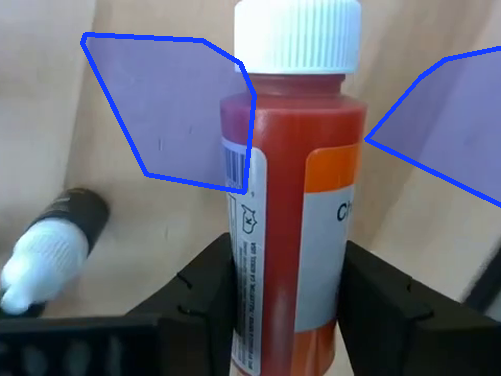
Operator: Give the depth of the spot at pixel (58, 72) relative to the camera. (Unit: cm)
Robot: 10.6 centimetres
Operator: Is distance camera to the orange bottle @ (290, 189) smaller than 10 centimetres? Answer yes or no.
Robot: yes
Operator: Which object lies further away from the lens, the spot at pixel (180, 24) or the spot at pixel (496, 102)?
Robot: the spot at pixel (496, 102)
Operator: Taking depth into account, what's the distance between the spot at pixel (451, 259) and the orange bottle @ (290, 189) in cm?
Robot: 12.5 centimetres
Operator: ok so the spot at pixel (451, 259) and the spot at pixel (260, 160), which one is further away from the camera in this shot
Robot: the spot at pixel (451, 259)
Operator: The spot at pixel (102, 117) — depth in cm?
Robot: 11.3 centimetres
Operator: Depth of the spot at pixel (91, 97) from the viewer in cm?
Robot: 11.0 centimetres
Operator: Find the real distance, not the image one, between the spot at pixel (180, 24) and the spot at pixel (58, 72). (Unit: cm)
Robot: 4.1 centimetres
